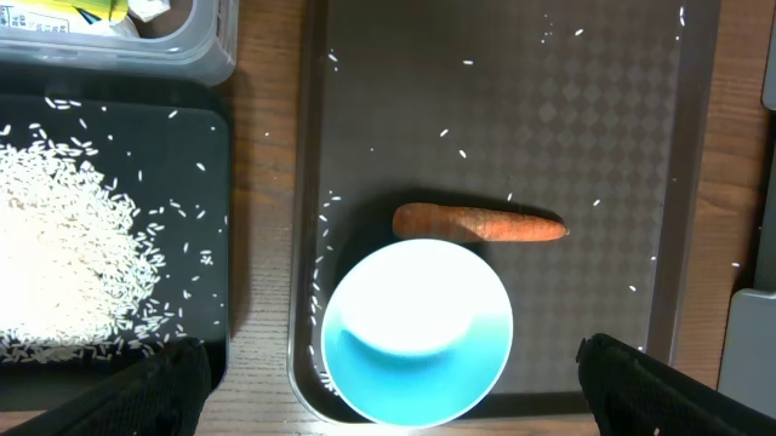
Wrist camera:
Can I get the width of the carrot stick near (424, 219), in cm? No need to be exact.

2 centimetres

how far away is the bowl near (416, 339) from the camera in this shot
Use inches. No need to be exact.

11 inches

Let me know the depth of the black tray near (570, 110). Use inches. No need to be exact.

12 inches

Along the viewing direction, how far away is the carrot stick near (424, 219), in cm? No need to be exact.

28 centimetres

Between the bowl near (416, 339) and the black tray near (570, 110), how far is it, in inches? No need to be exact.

8 inches

